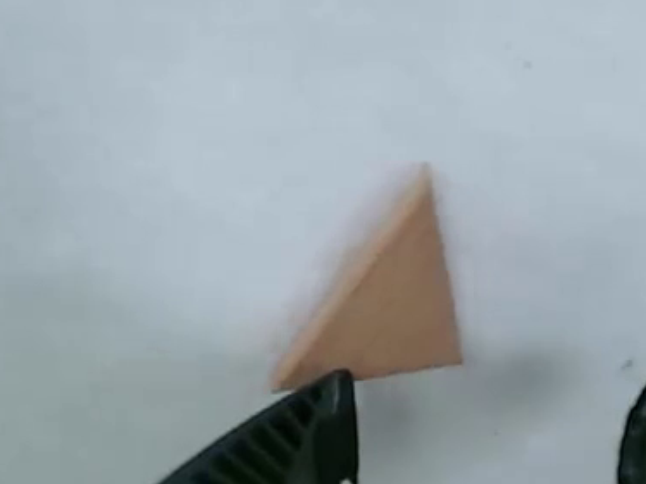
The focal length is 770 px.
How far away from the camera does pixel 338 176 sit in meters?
0.123

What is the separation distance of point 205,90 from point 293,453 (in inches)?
2.15

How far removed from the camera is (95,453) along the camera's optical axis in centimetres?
15.8

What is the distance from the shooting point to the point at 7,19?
118mm

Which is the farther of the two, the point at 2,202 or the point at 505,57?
the point at 2,202

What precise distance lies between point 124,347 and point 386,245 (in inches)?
2.07

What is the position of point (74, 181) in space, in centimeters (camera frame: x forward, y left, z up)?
(12.9, 3.9, 0.9)

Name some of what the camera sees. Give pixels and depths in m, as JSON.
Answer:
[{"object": "tan triangle", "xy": [386, 298], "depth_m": 0.131}]

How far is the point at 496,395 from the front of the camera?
138 millimetres

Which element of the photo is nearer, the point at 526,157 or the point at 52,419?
the point at 526,157

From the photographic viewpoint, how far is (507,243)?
124mm

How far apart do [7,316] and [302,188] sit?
6.0 centimetres

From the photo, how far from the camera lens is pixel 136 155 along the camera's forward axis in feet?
0.413

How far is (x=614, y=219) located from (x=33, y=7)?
9.1 cm

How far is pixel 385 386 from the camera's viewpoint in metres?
0.141

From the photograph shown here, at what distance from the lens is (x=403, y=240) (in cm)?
12.6

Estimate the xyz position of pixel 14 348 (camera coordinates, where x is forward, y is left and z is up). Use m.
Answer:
(0.148, 0.056, -0.020)

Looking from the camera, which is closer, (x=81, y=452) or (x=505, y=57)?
(x=505, y=57)
